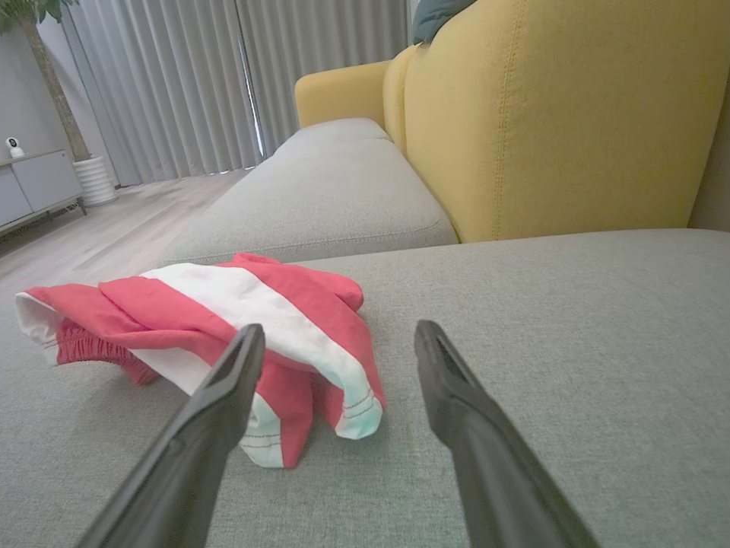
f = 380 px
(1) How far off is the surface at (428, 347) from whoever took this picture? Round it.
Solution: 4 inches or so.
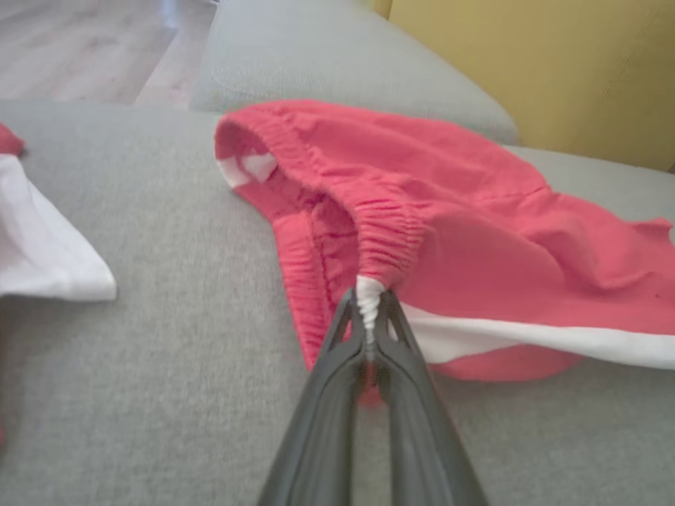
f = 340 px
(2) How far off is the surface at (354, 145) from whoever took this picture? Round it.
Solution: 8 inches or so.
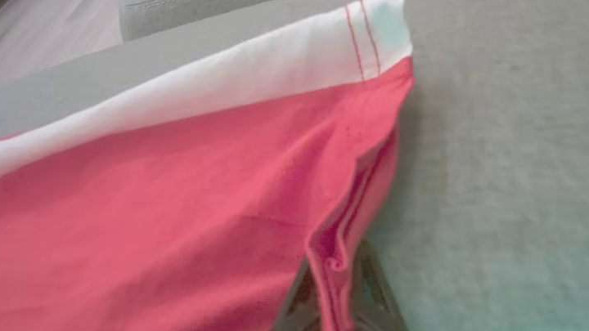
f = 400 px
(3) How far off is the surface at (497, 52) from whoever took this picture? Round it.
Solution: 5 inches or so.
